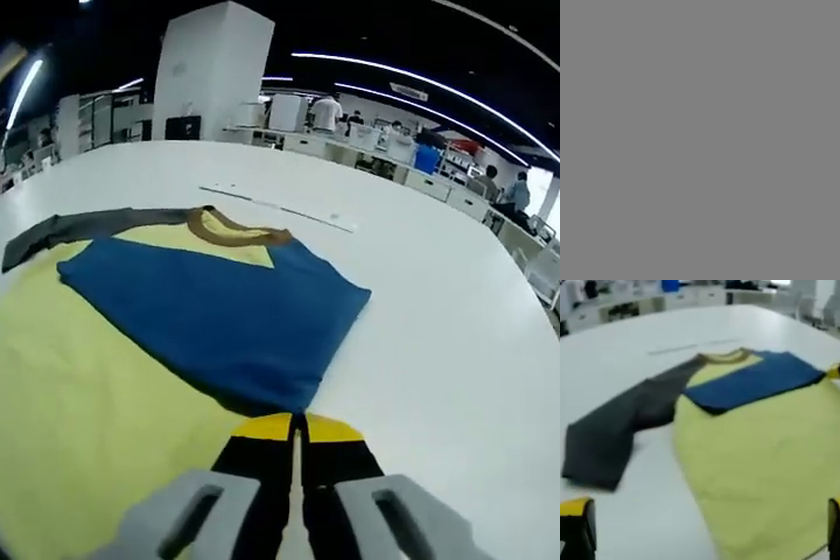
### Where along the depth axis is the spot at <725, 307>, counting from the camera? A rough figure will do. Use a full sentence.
The photo places the spot at <725, 307> at a depth of 102 centimetres.

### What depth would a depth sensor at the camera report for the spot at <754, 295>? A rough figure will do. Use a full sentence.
Measured from the camera, the spot at <754, 295> is 234 centimetres away.

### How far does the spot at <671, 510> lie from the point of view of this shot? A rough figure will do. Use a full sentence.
The spot at <671, 510> lies at roughly 20 centimetres from the camera.

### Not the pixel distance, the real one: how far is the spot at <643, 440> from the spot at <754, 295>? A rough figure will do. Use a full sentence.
The direct distance between the spot at <643, 440> and the spot at <754, 295> works out to 284 centimetres.

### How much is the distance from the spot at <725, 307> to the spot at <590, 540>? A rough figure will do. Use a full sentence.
The straight-line distance between the spot at <725, 307> and the spot at <590, 540> is 120 centimetres.

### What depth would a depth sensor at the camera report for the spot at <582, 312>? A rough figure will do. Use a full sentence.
Relative to the camera, the spot at <582, 312> sits at a depth of 177 centimetres.

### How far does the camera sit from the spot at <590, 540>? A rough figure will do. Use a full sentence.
The range from the camera to the spot at <590, 540> is 7 centimetres.

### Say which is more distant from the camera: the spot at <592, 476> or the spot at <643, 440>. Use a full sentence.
Out of the spot at <592, 476> and the spot at <643, 440>, the one further from the camera is the spot at <643, 440>.

